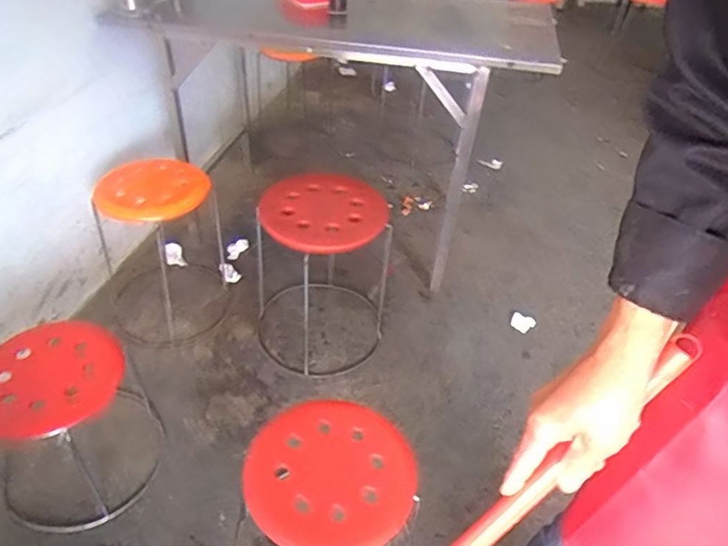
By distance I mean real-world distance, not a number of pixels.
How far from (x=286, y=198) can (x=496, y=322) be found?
683mm

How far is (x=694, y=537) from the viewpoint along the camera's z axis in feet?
1.74

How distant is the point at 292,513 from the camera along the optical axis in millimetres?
802

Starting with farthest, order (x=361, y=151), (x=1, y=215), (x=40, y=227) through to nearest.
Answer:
1. (x=361, y=151)
2. (x=40, y=227)
3. (x=1, y=215)

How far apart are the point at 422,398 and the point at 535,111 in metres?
1.54

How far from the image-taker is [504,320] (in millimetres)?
1530

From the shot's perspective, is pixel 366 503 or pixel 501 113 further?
pixel 501 113

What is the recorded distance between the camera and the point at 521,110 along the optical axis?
2.34 meters

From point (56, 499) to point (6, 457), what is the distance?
0.453ft

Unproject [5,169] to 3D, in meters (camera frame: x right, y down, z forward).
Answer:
(-0.789, -0.229, 1.123)

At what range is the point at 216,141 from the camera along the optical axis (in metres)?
1.96

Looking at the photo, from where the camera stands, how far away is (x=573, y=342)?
1.49 m

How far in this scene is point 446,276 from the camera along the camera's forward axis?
5.238ft

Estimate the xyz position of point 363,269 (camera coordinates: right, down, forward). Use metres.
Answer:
(-0.004, -0.009, 1.626)

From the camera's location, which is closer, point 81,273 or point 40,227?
point 40,227

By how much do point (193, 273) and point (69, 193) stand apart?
0.41m

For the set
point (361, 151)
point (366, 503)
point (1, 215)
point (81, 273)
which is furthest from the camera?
point (361, 151)

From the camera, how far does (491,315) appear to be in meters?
1.54

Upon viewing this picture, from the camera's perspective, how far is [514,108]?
2341 mm

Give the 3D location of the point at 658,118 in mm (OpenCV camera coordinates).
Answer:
(223, -118, 430)

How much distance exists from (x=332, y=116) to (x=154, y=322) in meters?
1.28

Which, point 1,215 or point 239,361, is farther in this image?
point 239,361

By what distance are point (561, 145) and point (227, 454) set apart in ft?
6.02
